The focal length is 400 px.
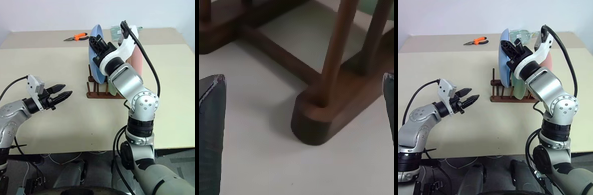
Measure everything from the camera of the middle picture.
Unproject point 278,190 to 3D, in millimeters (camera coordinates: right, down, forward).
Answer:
(-8, 42, 185)

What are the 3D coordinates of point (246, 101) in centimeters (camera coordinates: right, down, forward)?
(-2.8, 0.2, 22.2)

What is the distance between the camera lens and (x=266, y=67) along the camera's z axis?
0.24 m

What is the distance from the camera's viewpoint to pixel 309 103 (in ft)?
0.68

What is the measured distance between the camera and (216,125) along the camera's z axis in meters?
0.09

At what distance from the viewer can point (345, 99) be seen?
0.21 m

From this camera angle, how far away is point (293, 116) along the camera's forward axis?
209mm

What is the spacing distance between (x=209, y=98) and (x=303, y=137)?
12.7 cm

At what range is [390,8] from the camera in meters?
0.20

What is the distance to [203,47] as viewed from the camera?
24.0 cm

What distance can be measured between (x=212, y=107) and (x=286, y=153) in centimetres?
11.9

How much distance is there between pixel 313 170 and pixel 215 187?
11.9 centimetres

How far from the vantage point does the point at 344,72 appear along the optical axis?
22.7 centimetres

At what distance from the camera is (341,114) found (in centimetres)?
20.9

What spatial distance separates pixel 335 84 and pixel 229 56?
0.07m

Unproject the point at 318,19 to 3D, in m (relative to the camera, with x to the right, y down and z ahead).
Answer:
(0.016, -0.058, 0.291)
